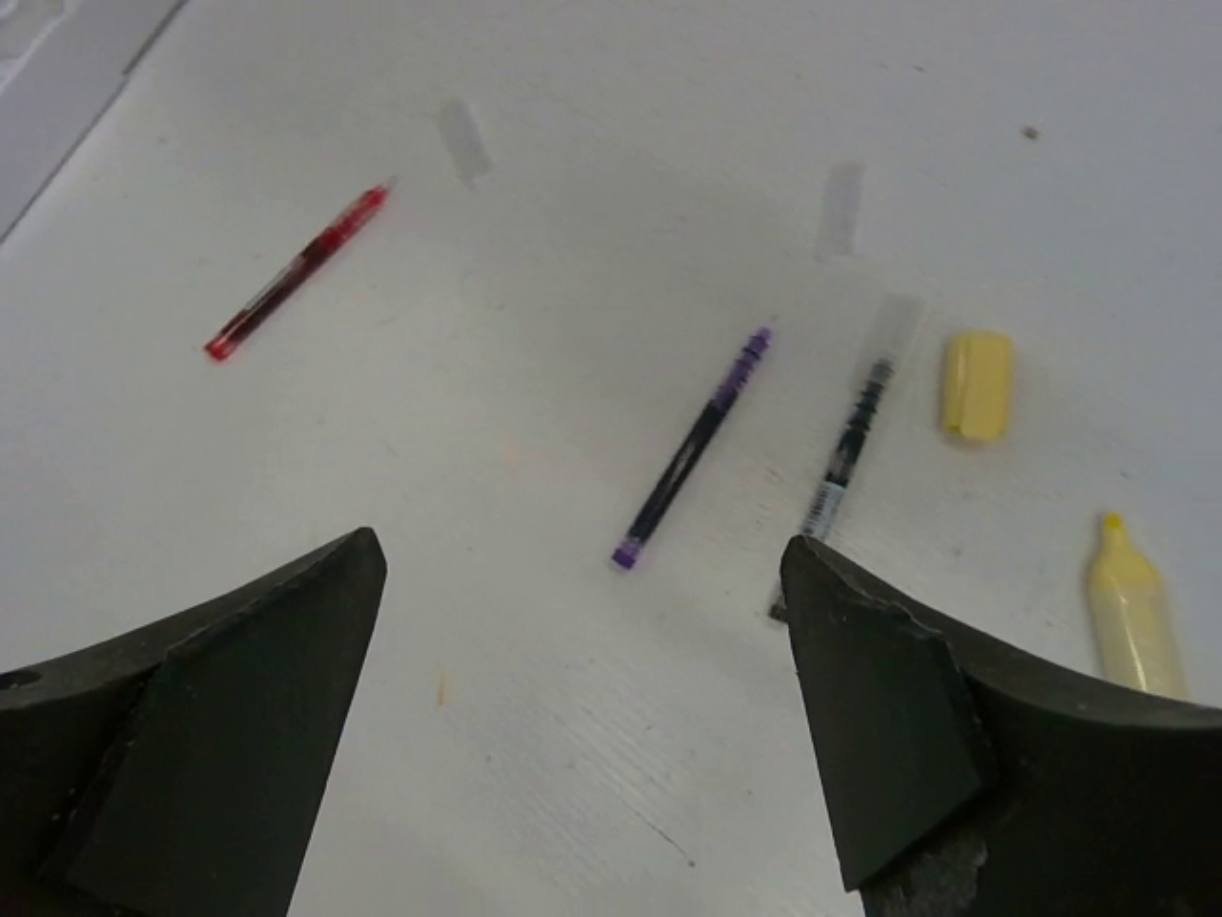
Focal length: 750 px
**Question:** length the yellow eraser please
Reply in plain English.
**Answer:** Best guess, 1.7 inches.

**Question:** How far from the yellow eraser at pixel [974, 373] is the red pen at pixel [367, 205]? Reply in plain English.
**Answer:** Straight line: 11.1 inches.

**Question:** I'm trying to figure out if the purple pen at pixel [722, 400] or the red pen at pixel [367, 205] is closer to the camera. Which? Reply in plain English.
**Answer:** The purple pen is closer to the camera.

